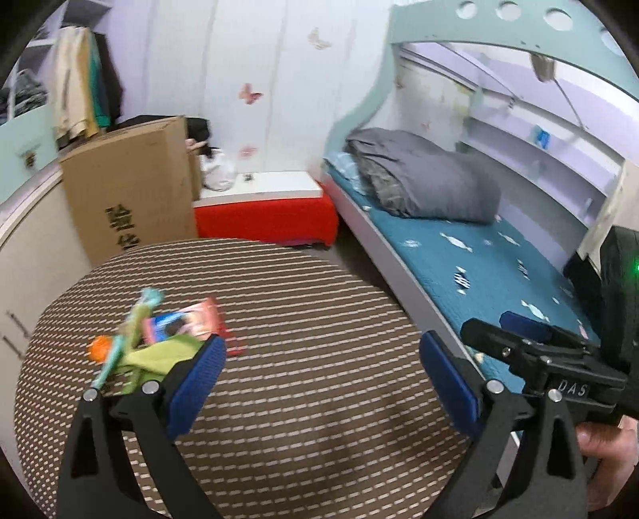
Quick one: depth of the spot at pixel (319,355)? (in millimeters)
243 mm
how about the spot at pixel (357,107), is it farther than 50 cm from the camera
yes
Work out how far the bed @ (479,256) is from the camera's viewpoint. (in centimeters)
97.8 cm
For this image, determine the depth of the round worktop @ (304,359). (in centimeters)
23.7 cm
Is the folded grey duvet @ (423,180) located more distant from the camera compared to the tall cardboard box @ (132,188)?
yes
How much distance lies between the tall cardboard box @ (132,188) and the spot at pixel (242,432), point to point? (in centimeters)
78.7 cm
